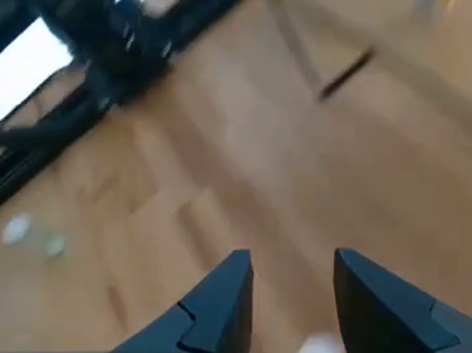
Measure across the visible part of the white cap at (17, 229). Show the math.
Actual span ≈ 3.5 cm
Endpoints: (7, 243), (28, 215)
Span in the image = sqrt((28 - 7)^2 + (243 - 215)^2) = 35 px
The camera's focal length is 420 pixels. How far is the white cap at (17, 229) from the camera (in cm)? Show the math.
Distance from the camera = focal length * actual span / span in the image = 420 * 3.5 / 35 = 42.0 cm
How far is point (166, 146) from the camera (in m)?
0.491
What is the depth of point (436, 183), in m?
0.336
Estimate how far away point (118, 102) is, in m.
0.548
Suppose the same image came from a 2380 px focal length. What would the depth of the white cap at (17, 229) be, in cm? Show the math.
Distance from the camera = focal length * actual span / span in the image = 2380 * 3.5 / 35 = 238.0 cm
